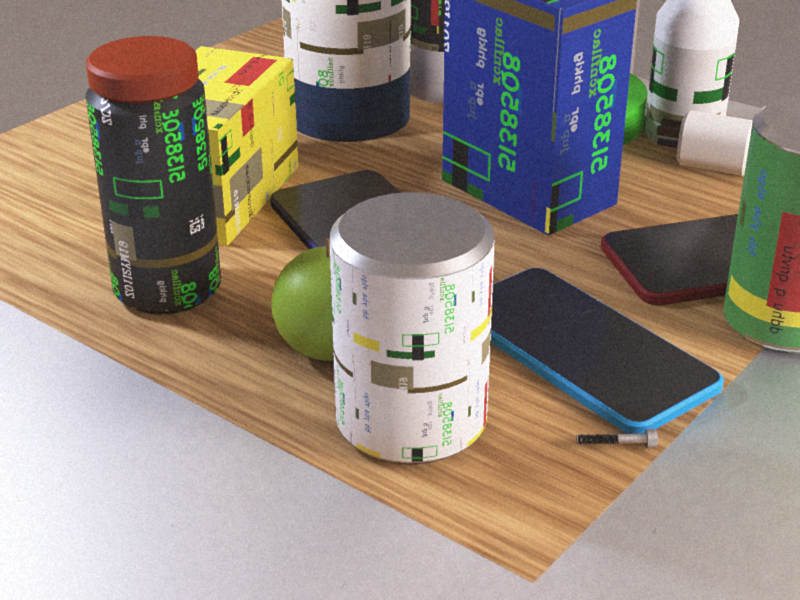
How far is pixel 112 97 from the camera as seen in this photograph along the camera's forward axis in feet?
2.181

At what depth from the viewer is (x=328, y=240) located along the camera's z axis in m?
0.672

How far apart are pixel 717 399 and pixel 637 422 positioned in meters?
0.055

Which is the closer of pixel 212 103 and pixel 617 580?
pixel 617 580

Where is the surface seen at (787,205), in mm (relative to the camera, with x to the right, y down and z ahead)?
(192, -47, 657)

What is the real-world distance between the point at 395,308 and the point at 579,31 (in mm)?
253

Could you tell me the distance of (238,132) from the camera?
0.785m

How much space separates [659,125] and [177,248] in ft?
1.142

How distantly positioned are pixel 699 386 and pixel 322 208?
272 mm

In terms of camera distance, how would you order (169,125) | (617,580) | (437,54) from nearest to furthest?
(617,580)
(169,125)
(437,54)

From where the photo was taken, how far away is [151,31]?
11.472 feet

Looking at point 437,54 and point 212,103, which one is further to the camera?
point 437,54

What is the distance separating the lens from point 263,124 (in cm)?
81.8

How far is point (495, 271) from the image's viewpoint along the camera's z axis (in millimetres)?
774

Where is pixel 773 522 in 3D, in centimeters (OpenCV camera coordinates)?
(16.7, 9.9, 59.3)

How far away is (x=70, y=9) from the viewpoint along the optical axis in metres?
3.636

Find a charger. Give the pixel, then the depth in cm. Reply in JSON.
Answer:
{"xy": [708, 141], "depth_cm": 86.3}

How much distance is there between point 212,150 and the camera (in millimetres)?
765

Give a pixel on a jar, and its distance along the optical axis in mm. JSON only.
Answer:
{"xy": [154, 173], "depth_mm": 683}
